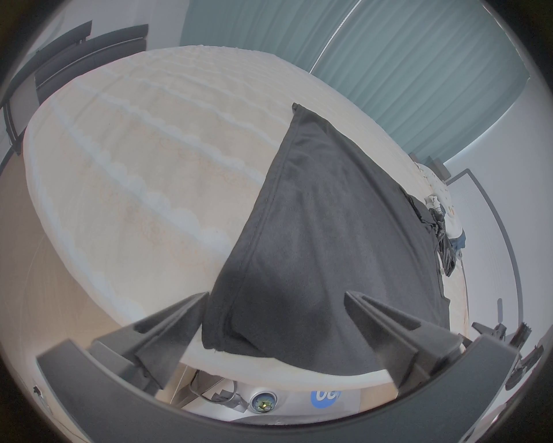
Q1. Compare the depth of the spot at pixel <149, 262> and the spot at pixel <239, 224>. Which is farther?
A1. The spot at pixel <239, 224>

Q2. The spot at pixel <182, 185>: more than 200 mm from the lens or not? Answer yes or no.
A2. No

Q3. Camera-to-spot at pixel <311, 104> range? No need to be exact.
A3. Around 341 mm

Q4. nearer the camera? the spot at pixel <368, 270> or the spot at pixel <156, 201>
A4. The spot at pixel <156, 201>

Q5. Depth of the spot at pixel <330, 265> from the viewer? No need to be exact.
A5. Around 131 mm

